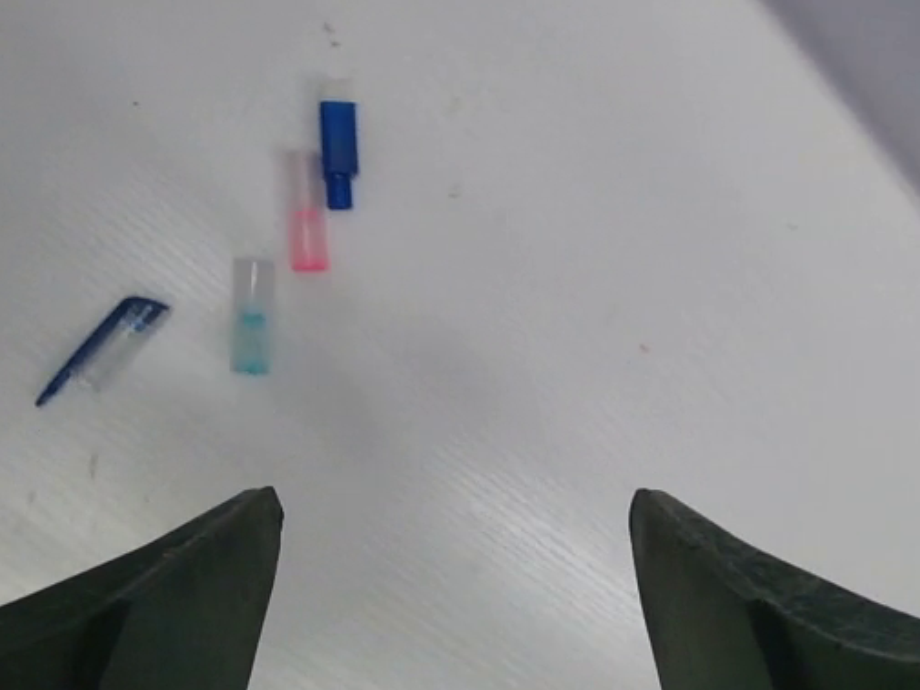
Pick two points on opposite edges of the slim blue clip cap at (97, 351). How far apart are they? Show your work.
Physical size: about 1.4 cm
Edges: (86, 340), (119, 371)
Size in the image = sqrt((119 - 86)^2 + (371 - 340)^2) = 45 px
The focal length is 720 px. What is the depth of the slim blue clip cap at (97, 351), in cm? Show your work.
Depth = focal length * physical size / size in the image = 720 * 1.4 / 45 = 22.4 cm
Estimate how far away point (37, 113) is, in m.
0.218
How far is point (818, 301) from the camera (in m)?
0.304
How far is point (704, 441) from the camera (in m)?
0.297
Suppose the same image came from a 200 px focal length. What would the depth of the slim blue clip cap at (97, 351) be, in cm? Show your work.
Depth = focal length * physical size / size in the image = 200 * 1.4 / 45 = 6.2 cm
